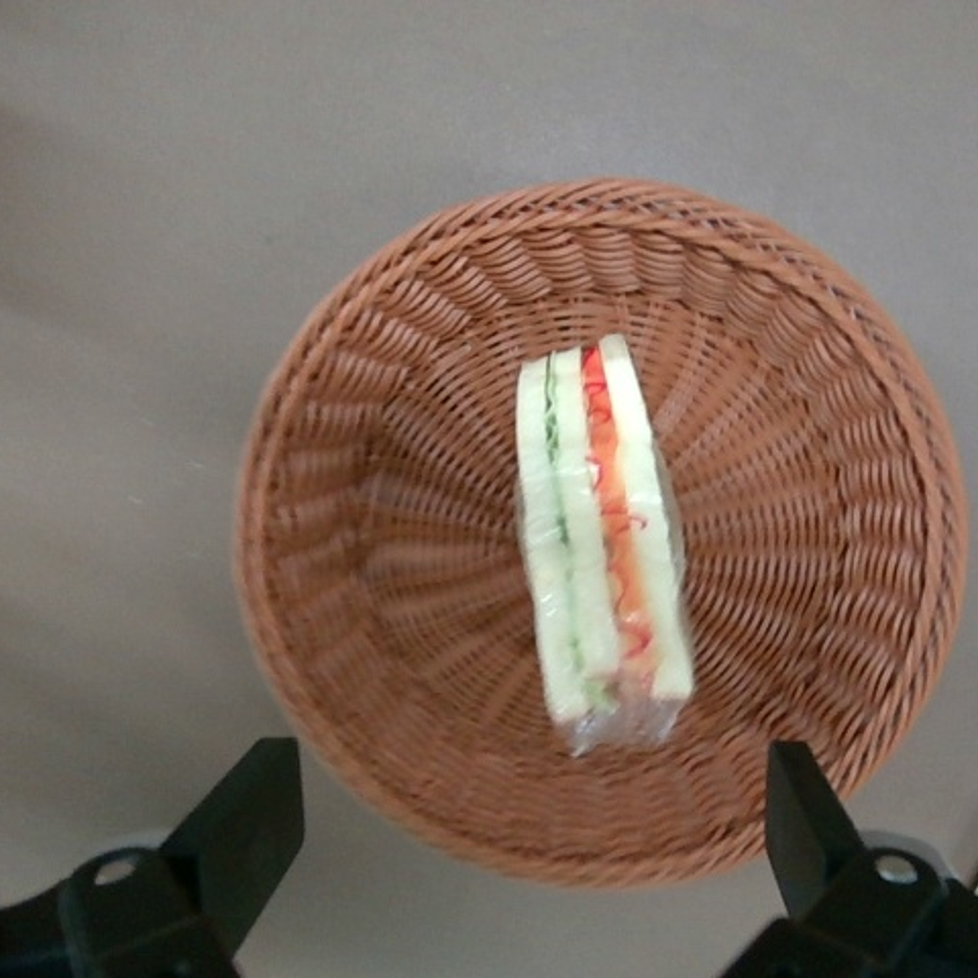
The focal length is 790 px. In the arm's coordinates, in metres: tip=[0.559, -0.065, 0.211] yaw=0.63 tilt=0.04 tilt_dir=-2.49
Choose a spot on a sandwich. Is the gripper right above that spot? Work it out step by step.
Sandwich: pixel (598, 540)
Spot straight below the gripper: (571, 610)
Error right in the image ~ 0.008 m
Error up in the image ~ 0.020 m
Image right, in the arm's axes = (cos(yaw), sin(yaw)) = (cos(0.63), sin(0.63)) = (0.808, 0.589)
Image up, in the arm's axes = (-sin(yaw), cos(yaw)) = (-0.589, 0.808)
Move = error right * image right + error up * image up = 0.008 * (0.808, 0.589) + 0.020 * (-0.589, 0.808) = (-0.005, 0.021) m
Target = tip + move = (0.559, -0.065) + (-0.005, 0.021) = (0.554, -0.044) m
Length of the move = sqrt((-0.005)**2 + 0.021**2) = 0.022 m
Lined up (within 0.02 m)? 0.022 >= 0.02, so no
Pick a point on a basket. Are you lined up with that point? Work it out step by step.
Basket: pixel (379, 510)
Spot straight below the gripper: (571, 610)
Error right in the image ~ -0.094 m
Error up in the image ~ 0.015 m
Image right, in the arm's axes = (cos(yaw), sin(yaw)) = (cos(0.63), sin(0.63)) = (0.808, 0.589)
Image up, in the arm's axes = (-sin(yaw), cos(yaw)) = (-0.589, 0.808)
Move = error right * image right + error up * image up = -0.094 * (0.808, 0.589) + 0.015 * (-0.589, 0.808) = (-0.085, -0.043) m
Target = tip + move = (0.559, -0.065) + (-0.085, -0.043) = (0.474, -0.108) m
Length of the move = sqrt((-0.085)**2 + (-0.043)**2) = 0.095 m
Lined up (within 0.02 m)? 0.095 >= 0.02, so no
